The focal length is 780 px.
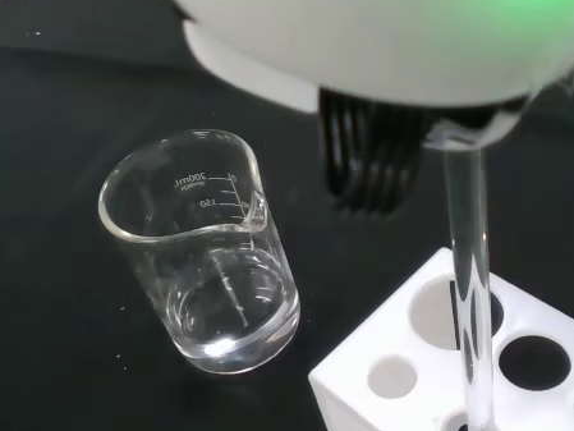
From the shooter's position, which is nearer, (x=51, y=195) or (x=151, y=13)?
(x=51, y=195)

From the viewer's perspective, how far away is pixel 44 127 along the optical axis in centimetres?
55.1

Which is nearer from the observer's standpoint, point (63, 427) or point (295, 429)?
point (295, 429)

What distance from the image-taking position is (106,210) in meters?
0.324

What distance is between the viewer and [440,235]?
1.319ft

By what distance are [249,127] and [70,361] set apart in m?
0.186

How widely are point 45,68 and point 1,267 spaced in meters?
0.205

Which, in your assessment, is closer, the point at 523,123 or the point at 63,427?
the point at 63,427

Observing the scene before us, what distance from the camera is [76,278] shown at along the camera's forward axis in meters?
0.440

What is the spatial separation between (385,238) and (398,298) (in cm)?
14.2

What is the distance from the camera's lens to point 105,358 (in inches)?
15.56

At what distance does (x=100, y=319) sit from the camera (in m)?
0.414

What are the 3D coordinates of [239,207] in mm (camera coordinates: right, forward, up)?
(-23, 374, 4)

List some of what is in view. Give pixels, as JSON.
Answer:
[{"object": "beaker", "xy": [205, 265]}]

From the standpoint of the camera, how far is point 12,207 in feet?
1.630

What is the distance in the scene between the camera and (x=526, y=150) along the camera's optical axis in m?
0.432

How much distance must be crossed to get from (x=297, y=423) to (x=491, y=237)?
0.452 ft

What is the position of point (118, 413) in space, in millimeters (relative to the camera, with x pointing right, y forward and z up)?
(-79, 371, -93)
